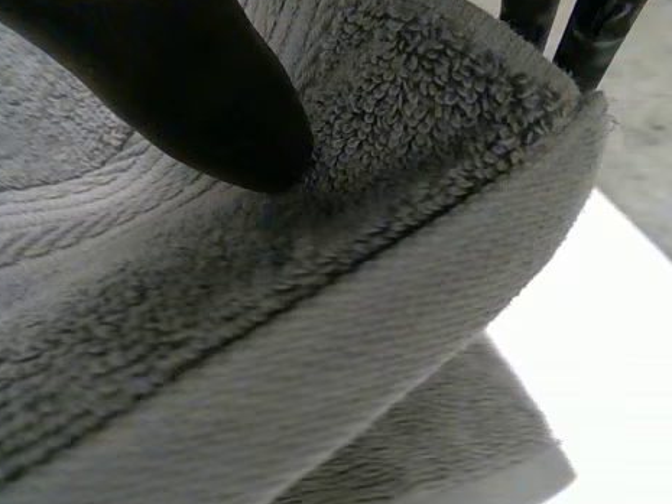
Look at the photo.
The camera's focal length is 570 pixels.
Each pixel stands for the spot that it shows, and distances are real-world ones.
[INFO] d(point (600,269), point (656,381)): 10 cm
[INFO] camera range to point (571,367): 36 cm
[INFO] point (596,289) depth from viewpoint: 43 cm
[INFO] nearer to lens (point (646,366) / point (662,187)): point (646,366)
